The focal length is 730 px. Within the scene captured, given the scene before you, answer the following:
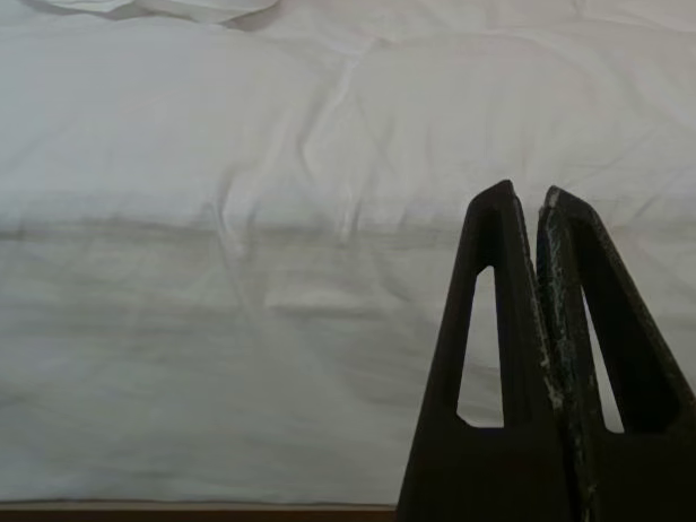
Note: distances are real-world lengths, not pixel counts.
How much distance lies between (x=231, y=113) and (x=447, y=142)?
0.13 metres

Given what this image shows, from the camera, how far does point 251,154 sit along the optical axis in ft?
1.38

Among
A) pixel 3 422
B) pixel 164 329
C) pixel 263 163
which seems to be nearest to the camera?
pixel 263 163

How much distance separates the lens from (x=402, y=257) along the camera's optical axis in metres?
0.39

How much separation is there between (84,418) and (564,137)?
0.34 metres

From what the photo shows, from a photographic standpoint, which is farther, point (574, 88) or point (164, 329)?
point (164, 329)

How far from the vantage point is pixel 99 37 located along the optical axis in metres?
0.52

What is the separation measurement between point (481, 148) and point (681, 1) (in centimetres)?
23.2

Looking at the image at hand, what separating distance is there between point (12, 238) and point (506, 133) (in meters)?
0.28

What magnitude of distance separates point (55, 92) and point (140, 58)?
0.177 feet

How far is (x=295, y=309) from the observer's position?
424 mm

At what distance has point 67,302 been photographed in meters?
0.46

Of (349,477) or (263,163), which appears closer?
(263,163)

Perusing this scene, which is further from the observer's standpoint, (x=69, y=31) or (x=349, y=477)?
(x=69, y=31)

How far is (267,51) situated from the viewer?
484 millimetres

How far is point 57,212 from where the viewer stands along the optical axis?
0.43 m

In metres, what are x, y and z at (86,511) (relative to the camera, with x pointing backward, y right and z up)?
(-0.541, -0.174, -0.170)

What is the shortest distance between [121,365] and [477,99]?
0.869 ft

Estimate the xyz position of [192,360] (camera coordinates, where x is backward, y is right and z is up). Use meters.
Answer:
(-0.460, -0.090, -0.059)

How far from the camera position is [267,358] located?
0.45m

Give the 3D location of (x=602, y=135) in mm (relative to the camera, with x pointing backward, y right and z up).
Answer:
(-377, 136, 68)

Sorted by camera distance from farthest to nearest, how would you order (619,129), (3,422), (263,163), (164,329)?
(3,422) → (164,329) → (263,163) → (619,129)

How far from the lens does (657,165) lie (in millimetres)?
364
